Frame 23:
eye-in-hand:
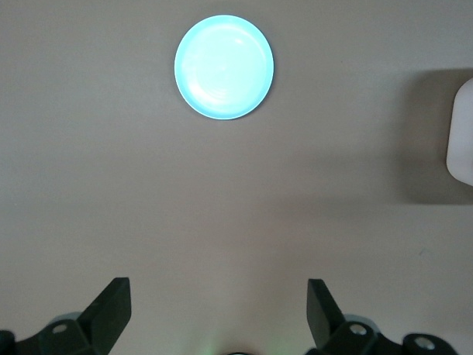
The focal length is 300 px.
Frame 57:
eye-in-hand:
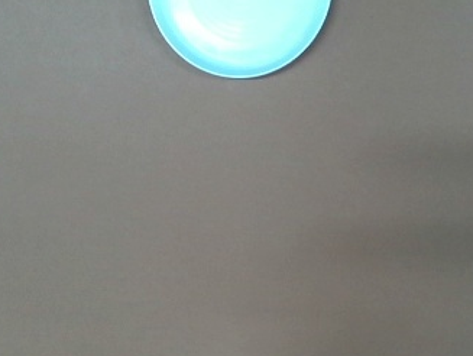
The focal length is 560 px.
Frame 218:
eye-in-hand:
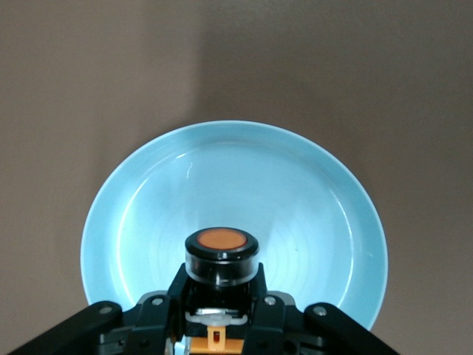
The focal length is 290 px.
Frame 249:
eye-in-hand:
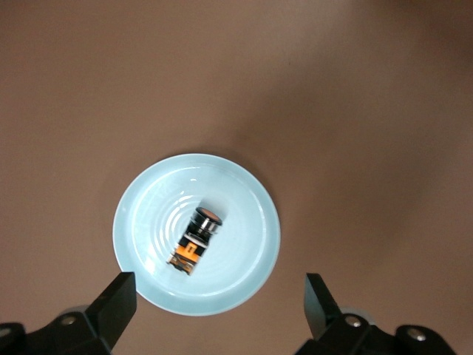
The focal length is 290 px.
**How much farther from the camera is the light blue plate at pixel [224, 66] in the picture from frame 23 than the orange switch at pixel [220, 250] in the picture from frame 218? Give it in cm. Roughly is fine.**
44 cm

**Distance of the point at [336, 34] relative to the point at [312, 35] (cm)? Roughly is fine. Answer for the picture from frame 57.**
~3 cm

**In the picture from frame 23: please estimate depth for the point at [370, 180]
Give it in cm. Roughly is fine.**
~60 cm

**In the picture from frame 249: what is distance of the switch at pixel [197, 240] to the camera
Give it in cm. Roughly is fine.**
~30 cm

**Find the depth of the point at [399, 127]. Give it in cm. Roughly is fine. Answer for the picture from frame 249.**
~33 cm

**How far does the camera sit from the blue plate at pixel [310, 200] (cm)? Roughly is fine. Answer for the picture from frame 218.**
~17 cm

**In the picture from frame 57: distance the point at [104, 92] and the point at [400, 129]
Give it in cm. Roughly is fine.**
~32 cm

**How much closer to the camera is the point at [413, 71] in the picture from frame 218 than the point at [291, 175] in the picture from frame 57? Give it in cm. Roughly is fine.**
44 cm

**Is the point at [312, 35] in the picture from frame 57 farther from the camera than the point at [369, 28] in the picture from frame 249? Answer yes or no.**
Yes

